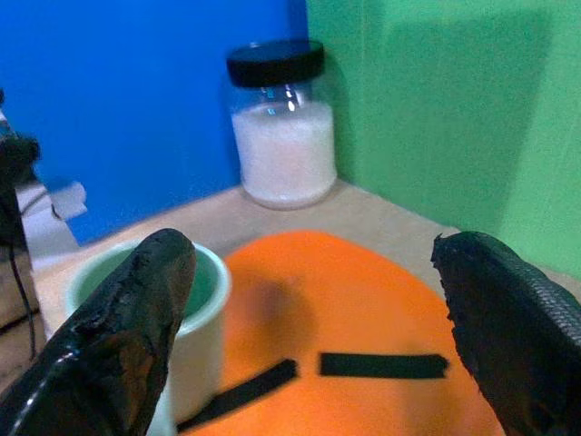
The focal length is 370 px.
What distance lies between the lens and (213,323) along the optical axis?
0.189 m

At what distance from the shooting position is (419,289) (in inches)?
10.70

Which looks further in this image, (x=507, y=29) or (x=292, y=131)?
(x=292, y=131)

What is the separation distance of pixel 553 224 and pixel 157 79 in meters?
0.369

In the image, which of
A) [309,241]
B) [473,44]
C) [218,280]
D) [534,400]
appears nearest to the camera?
[534,400]

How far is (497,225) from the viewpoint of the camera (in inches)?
12.01

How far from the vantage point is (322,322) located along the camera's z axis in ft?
0.878

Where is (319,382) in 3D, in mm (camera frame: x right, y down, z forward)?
(18, 106, 231)

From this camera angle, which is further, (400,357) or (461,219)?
(461,219)

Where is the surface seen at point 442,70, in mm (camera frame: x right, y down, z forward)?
(119, -112, 286)

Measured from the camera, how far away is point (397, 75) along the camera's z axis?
32.2 centimetres

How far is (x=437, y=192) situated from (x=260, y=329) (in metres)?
0.204

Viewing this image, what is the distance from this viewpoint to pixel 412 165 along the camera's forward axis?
13.80 inches

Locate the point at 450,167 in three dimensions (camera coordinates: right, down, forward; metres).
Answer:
(0.138, -0.040, 0.317)

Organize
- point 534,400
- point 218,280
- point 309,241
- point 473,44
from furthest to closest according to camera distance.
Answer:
1. point 309,241
2. point 473,44
3. point 218,280
4. point 534,400

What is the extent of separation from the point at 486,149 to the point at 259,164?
0.678 feet

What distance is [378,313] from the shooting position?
0.870ft

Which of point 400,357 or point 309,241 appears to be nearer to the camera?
point 400,357

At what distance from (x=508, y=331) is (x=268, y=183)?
0.328 m

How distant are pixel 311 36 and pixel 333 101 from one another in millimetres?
69

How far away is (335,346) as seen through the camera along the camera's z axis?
0.250 m

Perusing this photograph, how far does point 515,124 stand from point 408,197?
0.423ft

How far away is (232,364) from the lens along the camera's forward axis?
24.6 centimetres
